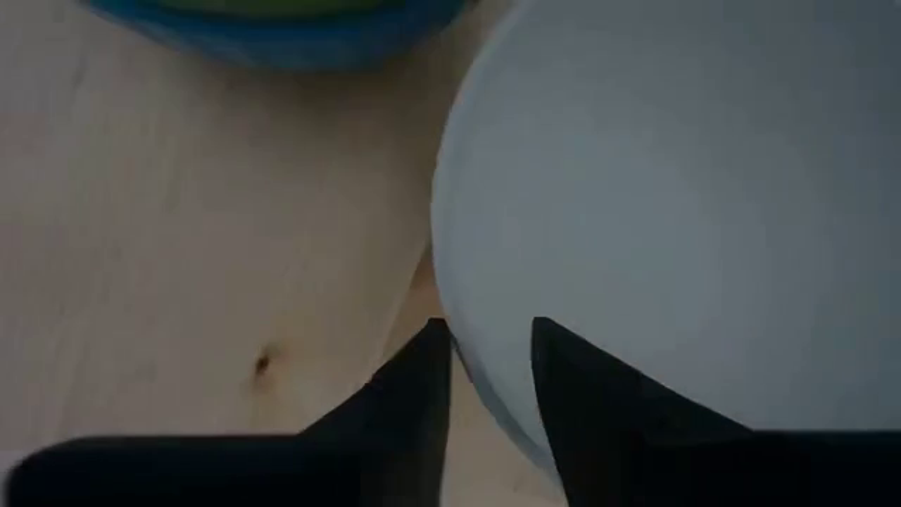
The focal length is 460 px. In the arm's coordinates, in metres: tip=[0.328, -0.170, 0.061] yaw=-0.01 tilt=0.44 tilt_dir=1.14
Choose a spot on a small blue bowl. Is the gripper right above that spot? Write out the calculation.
Small blue bowl: at (335, 42)
Where the gripper would land: (491, 335)
Offset right in the image ≈ -0.039 m
Offset up in the image ≈ 0.071 m
Image right, in the arm's axes = (cos(yaw), sin(yaw)) = (cos(-0.01), sin(-0.01)) = (1.000, -0.010)
Image up, in the arm's axes = (-sin(yaw), cos(yaw)) = (0.010, 1.000)
Move = offset right × image right + offset up × image up = -0.039 × (1.000, -0.010) + 0.071 × (0.010, 1.000) = (-0.038, 0.071) m
New position = tip + move = (0.328, -0.170) + (-0.038, 0.071) = (0.290, -0.099) m
Length of the move = √((-0.038)² + 0.071²) = 0.081 m
Lined up (within 0.02 m)? 0.081 ≥ 0.02, so no
